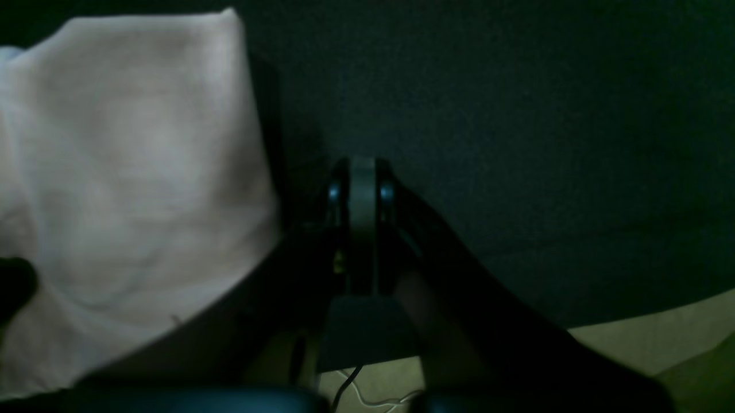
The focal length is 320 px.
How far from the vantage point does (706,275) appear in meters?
0.17

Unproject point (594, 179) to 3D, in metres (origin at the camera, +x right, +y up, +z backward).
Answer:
(0.111, 0.014, -0.154)

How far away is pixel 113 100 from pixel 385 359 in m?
0.19

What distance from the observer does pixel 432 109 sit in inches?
5.71

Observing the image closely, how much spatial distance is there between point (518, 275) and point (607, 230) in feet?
0.16

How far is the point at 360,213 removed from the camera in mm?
91

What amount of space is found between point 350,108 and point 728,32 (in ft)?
0.56

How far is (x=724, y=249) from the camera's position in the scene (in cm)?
16.3

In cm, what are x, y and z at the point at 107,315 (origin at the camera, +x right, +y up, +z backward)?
(-14.4, -6.0, -17.3)

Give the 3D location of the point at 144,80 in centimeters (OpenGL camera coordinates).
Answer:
(-10.0, 5.7, -14.1)

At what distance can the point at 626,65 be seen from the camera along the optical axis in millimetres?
140

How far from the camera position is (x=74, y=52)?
0.14 metres

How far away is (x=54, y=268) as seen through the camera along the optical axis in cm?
15.9

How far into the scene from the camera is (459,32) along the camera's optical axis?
137mm

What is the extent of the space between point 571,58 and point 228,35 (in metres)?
0.15

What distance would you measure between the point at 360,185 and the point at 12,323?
22.6 centimetres

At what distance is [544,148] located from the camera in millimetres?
150

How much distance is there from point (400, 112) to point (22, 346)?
253 millimetres
